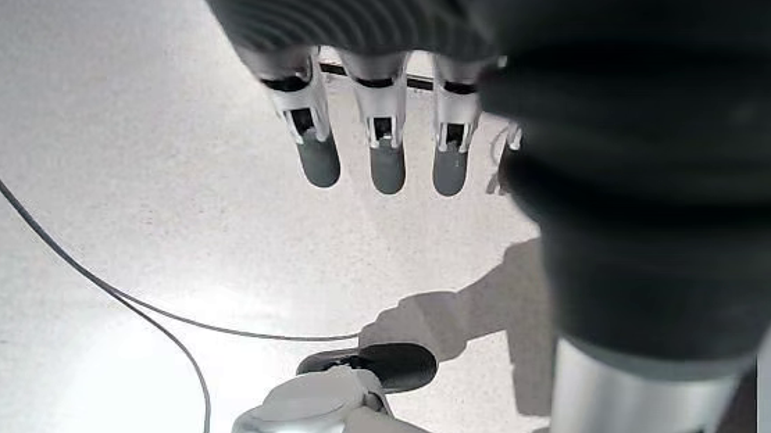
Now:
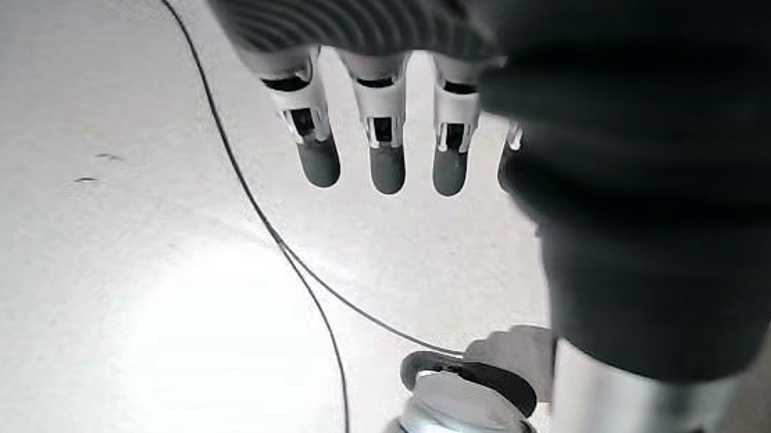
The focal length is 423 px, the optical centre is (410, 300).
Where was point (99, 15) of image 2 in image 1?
out of view
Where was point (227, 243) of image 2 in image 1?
[65, 319]
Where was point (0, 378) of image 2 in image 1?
out of view
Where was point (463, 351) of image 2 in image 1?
[353, 341]
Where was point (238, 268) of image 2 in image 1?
[88, 341]
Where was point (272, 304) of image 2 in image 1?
[140, 364]
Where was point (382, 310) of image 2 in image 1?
[260, 329]
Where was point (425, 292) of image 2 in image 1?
[297, 297]
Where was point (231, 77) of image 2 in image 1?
[5, 142]
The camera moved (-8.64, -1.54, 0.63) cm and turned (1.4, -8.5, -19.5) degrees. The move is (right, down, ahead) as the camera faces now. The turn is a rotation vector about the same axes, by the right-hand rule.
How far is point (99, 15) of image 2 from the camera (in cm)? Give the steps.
In image 1: out of view, so can't triangulate
Estimated depth ≈ 67.0 cm
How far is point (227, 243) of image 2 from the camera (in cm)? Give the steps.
In image 1: (65, 319)
Lens distortion: too large to triangulate
Estimated depth ≈ 64.0 cm
